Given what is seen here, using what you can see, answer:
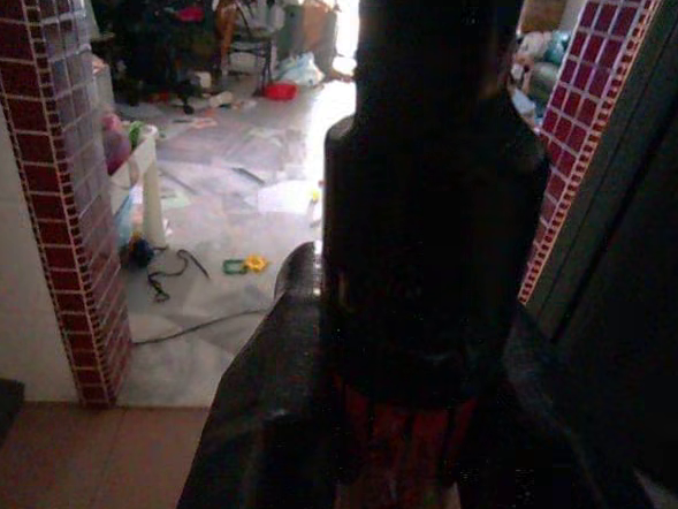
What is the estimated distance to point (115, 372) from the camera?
102.8cm

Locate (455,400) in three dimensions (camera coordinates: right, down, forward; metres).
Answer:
(0.015, 0.019, 0.060)

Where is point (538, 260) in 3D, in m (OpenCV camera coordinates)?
(0.403, 0.013, 0.945)

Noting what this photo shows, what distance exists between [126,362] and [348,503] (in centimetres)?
115.4

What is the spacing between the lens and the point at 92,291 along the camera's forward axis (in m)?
0.873

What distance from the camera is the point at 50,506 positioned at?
2.811ft

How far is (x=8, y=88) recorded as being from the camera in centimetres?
65.3

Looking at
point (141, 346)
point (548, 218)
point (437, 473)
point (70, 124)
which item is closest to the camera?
point (437, 473)

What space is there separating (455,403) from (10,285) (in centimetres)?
98.6

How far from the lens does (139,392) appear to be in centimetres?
107.2

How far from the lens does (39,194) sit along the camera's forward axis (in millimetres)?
747

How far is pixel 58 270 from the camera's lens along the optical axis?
830 mm

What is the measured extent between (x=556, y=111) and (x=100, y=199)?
88.7 centimetres

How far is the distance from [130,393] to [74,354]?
17.8 cm

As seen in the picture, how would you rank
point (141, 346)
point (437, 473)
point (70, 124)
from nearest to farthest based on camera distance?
1. point (437, 473)
2. point (70, 124)
3. point (141, 346)

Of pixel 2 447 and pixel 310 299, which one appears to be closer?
pixel 310 299

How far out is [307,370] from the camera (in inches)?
2.40

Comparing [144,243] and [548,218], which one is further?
[144,243]

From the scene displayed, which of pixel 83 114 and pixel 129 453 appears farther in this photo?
pixel 129 453

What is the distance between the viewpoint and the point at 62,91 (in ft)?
2.279

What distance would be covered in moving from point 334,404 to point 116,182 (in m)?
1.127

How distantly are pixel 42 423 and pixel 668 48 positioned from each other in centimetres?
130.8

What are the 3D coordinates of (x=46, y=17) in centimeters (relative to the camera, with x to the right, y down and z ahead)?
(-38.6, -31.3, 63.1)
